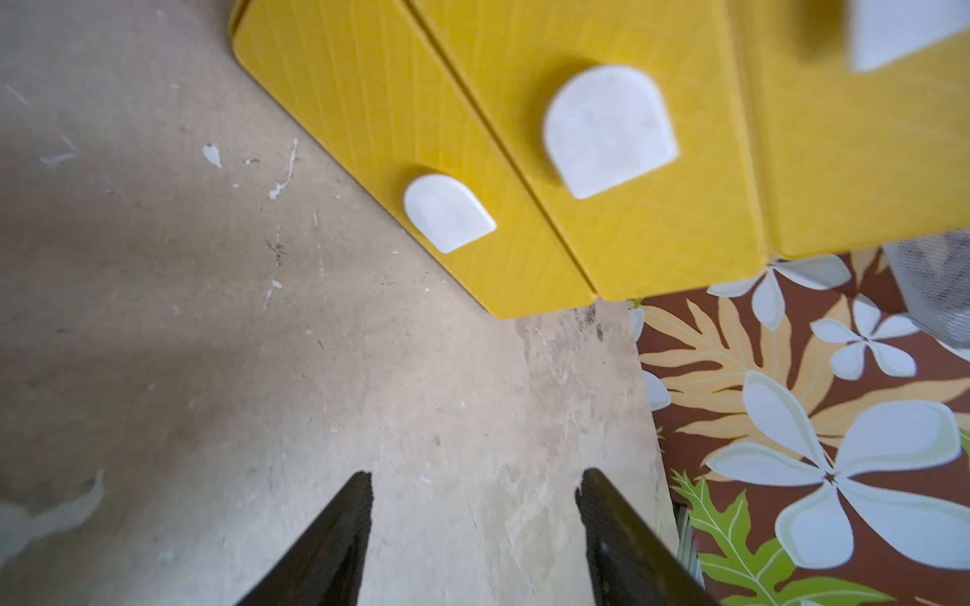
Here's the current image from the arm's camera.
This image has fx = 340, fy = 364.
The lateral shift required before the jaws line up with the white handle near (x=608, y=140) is 3.6 cm to the right.
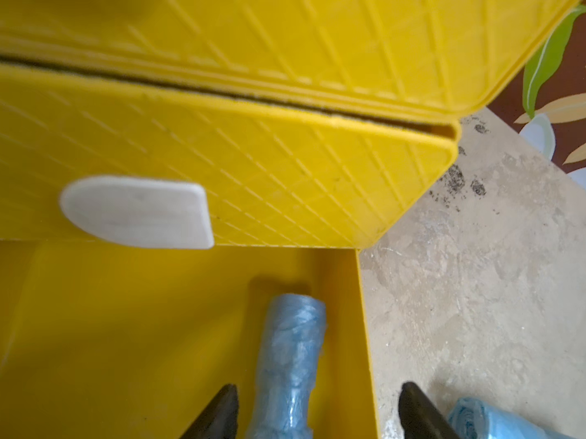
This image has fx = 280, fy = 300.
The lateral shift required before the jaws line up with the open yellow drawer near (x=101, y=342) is 12.5 cm to the left.
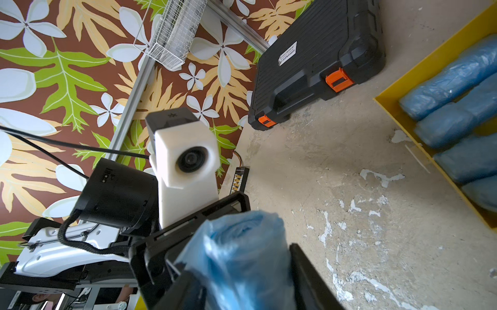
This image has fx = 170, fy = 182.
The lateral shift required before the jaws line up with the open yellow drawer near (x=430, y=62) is 23.9 cm to the right.
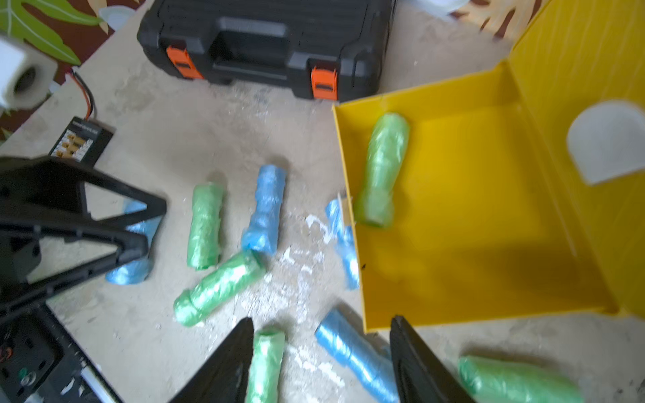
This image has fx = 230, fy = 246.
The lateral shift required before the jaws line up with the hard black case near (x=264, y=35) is 8.3 cm to the left.
